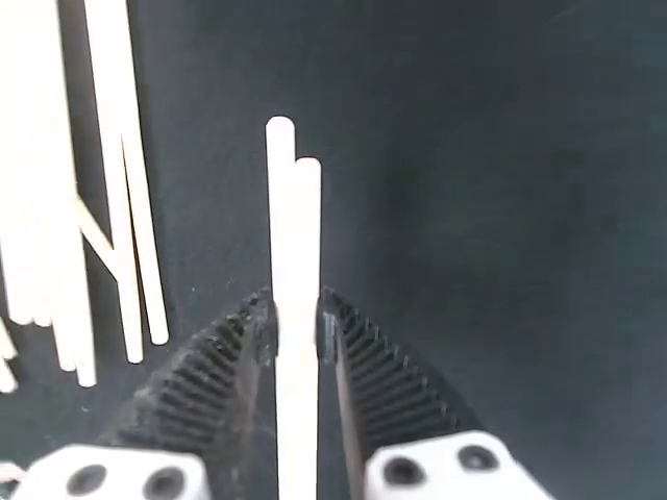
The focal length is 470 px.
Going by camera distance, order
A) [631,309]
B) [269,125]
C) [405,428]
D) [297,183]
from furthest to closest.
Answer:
1. [631,309]
2. [269,125]
3. [297,183]
4. [405,428]

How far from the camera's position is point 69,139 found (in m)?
0.15

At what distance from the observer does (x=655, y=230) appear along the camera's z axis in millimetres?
204

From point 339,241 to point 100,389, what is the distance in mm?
107

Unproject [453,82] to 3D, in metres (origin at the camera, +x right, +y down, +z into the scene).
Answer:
(0.045, -0.057, 0.170)

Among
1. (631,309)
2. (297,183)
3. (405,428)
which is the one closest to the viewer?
(405,428)

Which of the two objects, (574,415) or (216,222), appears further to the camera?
(574,415)

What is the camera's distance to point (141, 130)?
158 mm

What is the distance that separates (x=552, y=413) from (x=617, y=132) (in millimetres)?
129

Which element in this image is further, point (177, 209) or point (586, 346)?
point (586, 346)

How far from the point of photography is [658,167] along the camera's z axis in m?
0.20

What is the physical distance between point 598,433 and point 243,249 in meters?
0.20

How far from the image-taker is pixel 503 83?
0.17m

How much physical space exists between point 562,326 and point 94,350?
0.19 metres

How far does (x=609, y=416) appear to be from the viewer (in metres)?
0.23

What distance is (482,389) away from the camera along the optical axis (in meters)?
0.21

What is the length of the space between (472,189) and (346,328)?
9.3 cm

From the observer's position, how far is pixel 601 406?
228 mm

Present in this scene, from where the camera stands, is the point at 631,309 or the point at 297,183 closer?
the point at 297,183

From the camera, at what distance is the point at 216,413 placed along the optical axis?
0.297ft

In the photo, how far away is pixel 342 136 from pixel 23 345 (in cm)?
13.7

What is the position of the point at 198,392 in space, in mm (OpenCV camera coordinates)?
(-26, 30, 95)

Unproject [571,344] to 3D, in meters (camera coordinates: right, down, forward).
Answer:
(0.110, 0.046, 0.214)
